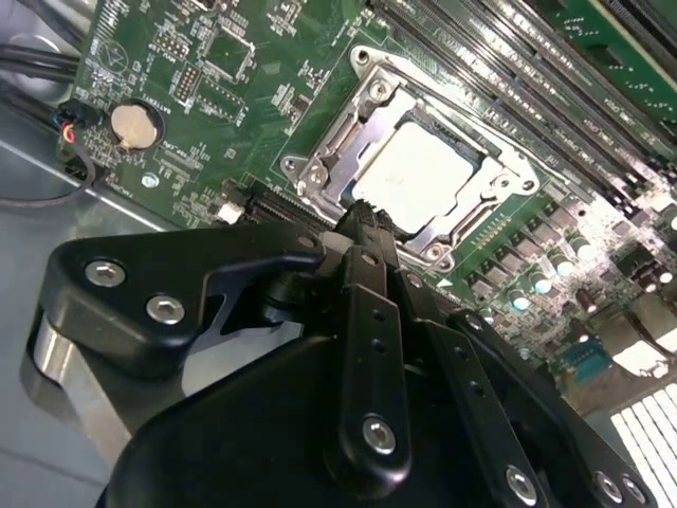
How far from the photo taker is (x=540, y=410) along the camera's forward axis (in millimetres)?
93

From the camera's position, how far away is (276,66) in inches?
6.69

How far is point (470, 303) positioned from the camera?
0.761 feet

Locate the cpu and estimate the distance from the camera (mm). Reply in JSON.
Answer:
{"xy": [423, 170], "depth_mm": 182}

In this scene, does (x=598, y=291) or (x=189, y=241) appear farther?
(x=598, y=291)

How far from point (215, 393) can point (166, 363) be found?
10 millimetres

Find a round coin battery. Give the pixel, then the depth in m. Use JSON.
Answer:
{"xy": [136, 125], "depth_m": 0.181}

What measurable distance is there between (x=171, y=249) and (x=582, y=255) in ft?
0.629

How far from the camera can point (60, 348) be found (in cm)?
7.0

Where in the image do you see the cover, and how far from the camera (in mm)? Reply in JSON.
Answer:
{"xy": [344, 127], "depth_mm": 175}

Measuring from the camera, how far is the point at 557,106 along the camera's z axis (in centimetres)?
16.9

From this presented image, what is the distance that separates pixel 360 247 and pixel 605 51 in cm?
11.0

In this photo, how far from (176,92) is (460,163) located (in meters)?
0.125

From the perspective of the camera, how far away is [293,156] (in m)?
0.190

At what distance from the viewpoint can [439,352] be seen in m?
0.090

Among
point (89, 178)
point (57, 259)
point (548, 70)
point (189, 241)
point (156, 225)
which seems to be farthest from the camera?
point (156, 225)

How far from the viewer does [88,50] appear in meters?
0.171

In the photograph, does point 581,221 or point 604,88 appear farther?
point 581,221

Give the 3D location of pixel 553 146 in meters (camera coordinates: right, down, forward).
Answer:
(0.093, -0.045, 0.178)

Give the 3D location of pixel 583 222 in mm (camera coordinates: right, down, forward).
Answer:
(119, -14, 200)
